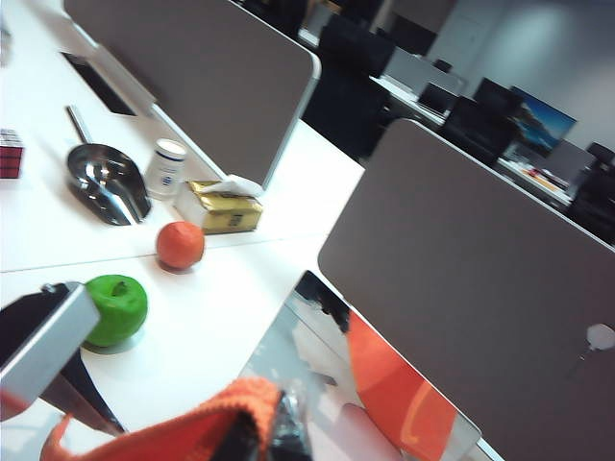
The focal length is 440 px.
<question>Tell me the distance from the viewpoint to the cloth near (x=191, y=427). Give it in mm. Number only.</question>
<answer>102</answer>
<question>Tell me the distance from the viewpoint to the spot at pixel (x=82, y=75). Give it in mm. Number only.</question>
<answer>1165</answer>
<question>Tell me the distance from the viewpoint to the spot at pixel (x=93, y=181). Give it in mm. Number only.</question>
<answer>734</answer>
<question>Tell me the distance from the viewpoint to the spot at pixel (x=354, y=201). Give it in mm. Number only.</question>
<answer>759</answer>
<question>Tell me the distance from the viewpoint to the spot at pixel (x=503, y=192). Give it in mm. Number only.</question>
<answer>595</answer>
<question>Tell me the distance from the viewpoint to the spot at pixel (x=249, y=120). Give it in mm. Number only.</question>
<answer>923</answer>
